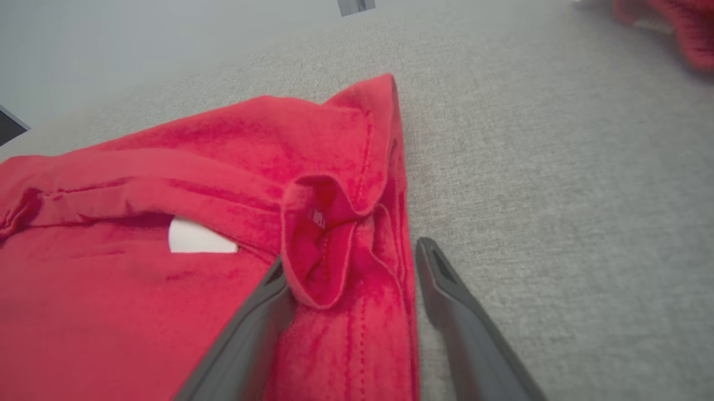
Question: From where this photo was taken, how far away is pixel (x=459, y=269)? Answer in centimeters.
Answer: 8.8 centimeters.

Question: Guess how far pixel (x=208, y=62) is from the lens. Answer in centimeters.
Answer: 27.7 centimeters.

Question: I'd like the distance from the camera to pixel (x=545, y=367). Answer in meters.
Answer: 0.070 meters.

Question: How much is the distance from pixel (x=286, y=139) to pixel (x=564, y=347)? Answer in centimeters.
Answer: 12.2 centimeters.

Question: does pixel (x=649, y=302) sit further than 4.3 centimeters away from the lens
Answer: Yes.

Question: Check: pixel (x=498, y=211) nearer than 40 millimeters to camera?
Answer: No.

